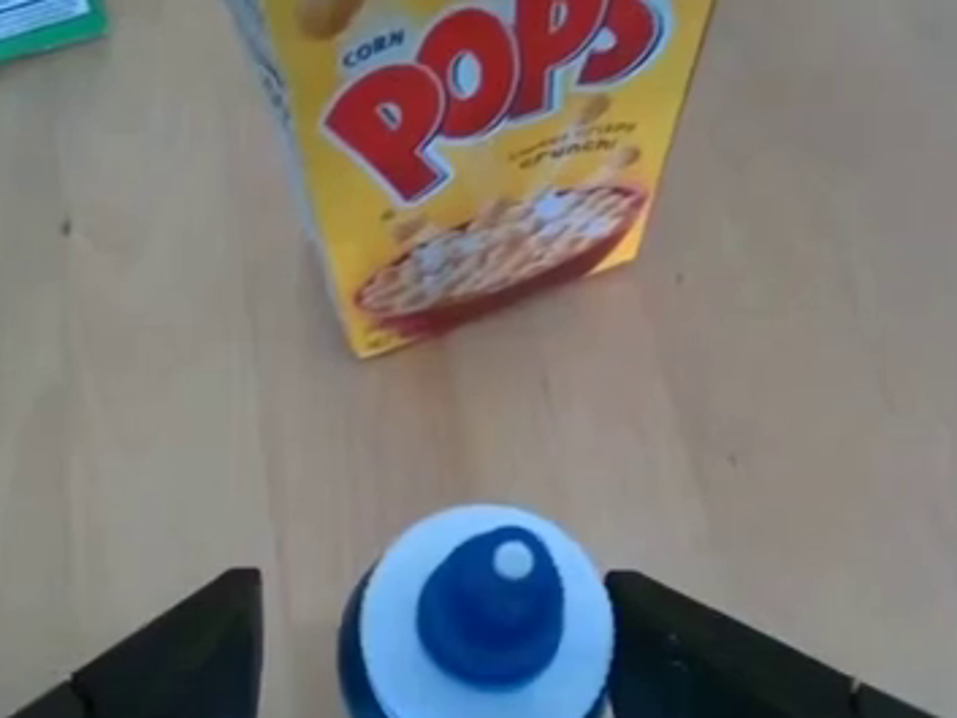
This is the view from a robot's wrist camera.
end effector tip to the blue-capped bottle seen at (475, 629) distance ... 2.3 cm
